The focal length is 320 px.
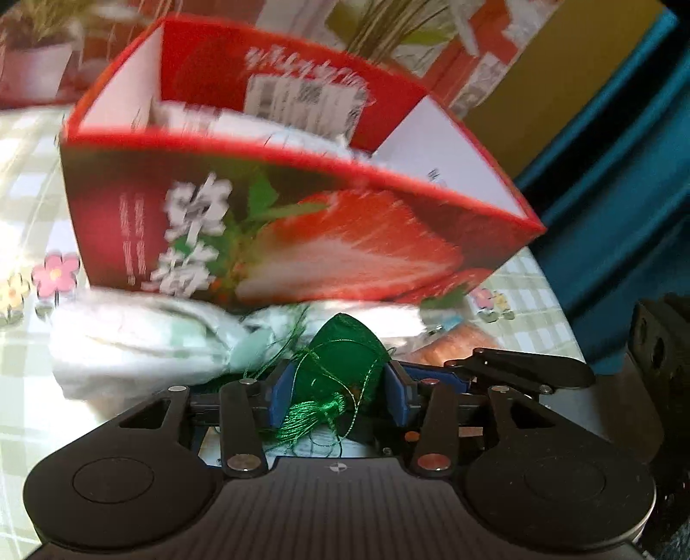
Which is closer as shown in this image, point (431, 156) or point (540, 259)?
point (431, 156)

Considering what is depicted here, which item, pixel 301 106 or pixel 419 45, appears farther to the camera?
pixel 419 45

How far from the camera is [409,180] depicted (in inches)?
5.48

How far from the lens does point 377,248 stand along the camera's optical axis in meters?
0.177

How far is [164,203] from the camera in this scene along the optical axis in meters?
0.111

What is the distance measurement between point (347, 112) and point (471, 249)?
0.216 meters

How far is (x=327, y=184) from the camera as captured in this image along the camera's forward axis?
127mm

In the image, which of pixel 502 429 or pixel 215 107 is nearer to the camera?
pixel 502 429

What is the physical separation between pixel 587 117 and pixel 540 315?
0.487m

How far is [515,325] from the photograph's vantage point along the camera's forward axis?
34.6 cm

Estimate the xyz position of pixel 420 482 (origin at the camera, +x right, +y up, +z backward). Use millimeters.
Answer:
(16, -38, -53)

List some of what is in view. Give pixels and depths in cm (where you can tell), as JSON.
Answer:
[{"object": "tassel", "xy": [308, 415]}, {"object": "white packet", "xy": [276, 129], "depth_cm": 24.0}, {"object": "green pouch", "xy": [340, 357], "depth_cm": 14.2}, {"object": "strawberry box", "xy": [301, 241], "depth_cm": 15.5}]

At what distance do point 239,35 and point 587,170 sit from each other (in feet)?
2.320

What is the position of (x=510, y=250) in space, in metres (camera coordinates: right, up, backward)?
(0.132, 0.029, -0.223)

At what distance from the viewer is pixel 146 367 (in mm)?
129

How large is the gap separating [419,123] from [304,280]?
25.0 cm

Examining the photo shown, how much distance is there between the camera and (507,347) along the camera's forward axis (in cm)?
31.6

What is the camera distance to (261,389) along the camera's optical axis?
0.328 feet
